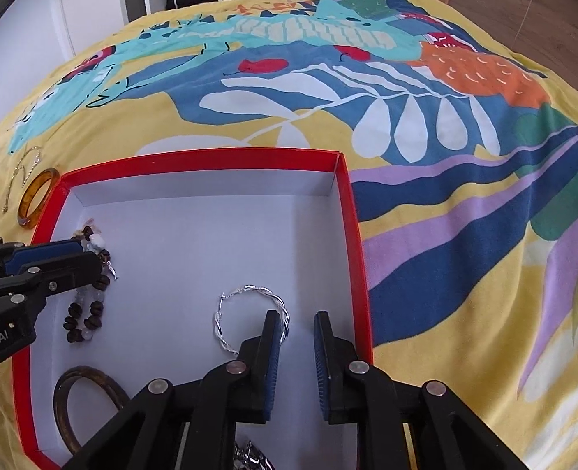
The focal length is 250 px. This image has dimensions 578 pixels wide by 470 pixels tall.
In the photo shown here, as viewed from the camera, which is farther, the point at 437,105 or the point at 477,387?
the point at 437,105

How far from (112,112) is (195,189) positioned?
0.208 meters

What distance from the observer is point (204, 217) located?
0.516ft

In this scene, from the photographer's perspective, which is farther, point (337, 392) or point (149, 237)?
point (149, 237)

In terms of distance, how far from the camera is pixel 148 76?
0.273 metres

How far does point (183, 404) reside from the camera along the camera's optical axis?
5.9 cm

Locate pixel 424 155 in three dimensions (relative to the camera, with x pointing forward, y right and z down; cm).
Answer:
(19.3, 11.7, -7.2)

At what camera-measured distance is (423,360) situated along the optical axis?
0.374 ft

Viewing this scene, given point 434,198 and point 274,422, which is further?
point 434,198

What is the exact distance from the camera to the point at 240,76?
244 millimetres

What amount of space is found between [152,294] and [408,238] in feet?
0.530

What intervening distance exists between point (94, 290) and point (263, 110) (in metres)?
0.199

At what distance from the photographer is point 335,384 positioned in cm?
6.9

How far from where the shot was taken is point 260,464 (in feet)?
0.276

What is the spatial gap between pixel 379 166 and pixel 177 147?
16.1cm

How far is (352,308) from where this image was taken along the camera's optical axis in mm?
110

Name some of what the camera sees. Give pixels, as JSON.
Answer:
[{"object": "twisted hoop", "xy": [250, 315]}]

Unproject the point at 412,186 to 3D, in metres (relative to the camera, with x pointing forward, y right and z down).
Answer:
(0.173, 0.093, -0.038)
